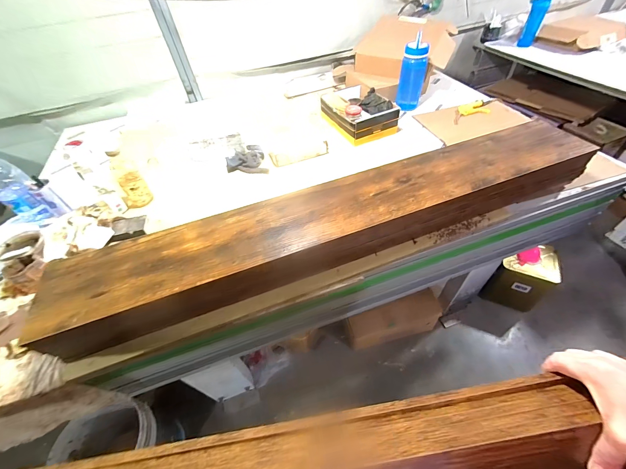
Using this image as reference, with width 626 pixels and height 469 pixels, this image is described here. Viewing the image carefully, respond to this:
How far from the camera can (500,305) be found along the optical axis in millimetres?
1550

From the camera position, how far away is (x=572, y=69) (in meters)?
1.834

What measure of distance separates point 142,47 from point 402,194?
1697 millimetres

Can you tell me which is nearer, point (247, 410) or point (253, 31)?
point (247, 410)

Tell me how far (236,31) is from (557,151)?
154.6 cm

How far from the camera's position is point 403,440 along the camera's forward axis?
10.86 inches

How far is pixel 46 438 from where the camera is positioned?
1224 mm

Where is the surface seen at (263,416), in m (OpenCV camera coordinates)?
(-0.247, 0.899, 1.343)

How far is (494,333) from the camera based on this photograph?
1500 millimetres

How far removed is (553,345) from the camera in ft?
4.843

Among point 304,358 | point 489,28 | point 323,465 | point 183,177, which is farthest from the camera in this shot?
point 489,28

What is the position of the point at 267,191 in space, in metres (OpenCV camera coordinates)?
(-0.162, -0.152, 0.962)

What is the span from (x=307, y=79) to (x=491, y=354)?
6.118 ft

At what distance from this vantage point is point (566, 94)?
1.844m

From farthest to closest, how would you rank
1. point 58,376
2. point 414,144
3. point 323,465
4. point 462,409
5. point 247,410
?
point 247,410 → point 414,144 → point 58,376 → point 462,409 → point 323,465

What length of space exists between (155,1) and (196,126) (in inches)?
21.30

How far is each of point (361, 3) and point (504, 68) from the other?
4.053 feet

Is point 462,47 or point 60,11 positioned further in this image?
point 462,47

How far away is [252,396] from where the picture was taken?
4.426 ft

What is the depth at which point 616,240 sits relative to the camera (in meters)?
1.879

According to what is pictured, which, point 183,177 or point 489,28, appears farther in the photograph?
point 489,28

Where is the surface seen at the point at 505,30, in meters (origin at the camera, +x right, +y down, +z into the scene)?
(1.356, -1.434, 1.916)

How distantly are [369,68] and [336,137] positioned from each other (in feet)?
1.962
